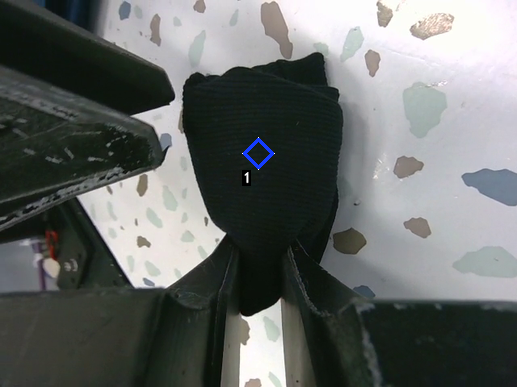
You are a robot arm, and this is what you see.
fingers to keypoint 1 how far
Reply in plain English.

Measured from the fingertips, keypoint 1 is 5 centimetres away.

